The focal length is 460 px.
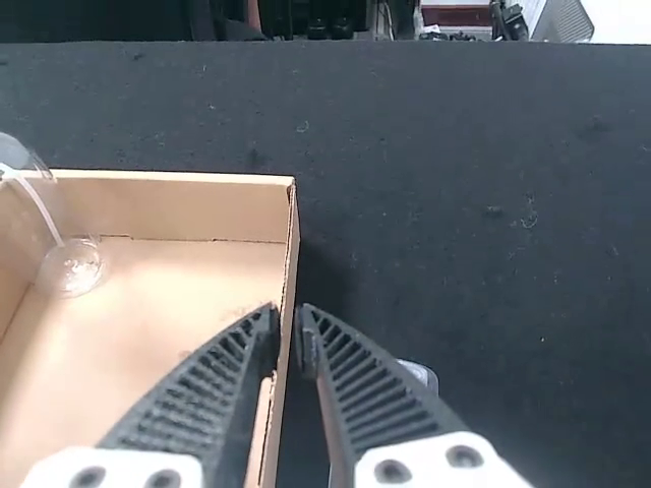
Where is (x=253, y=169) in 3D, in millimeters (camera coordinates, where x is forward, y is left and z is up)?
(304, 44, 46)

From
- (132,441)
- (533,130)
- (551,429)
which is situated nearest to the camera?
(132,441)

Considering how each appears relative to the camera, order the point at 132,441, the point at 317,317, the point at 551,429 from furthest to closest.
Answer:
the point at 551,429, the point at 317,317, the point at 132,441

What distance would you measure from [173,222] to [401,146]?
15.1 cm

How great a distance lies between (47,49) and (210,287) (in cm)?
29.7

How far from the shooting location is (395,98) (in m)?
0.330

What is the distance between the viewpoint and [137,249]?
0.277m

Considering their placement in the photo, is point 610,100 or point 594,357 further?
point 610,100

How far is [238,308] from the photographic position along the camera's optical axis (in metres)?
0.251

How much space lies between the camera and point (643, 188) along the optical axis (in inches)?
10.70

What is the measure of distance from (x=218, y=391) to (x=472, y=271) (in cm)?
18.3

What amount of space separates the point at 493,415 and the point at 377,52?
279 millimetres

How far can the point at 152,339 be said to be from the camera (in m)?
0.245

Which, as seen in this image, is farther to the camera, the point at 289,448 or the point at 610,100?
the point at 610,100

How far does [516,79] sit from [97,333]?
318mm

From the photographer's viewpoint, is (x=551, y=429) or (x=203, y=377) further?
(x=551, y=429)

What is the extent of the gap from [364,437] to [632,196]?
10.20 inches

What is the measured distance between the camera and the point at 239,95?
1.142 ft

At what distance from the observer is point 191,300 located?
256 mm

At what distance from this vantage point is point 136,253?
27.5cm

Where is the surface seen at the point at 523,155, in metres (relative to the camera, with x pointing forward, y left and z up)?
(0.290, -0.127, 0.053)

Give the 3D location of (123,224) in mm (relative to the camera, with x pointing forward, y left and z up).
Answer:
(271, 115, 9)

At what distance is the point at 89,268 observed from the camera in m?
0.267
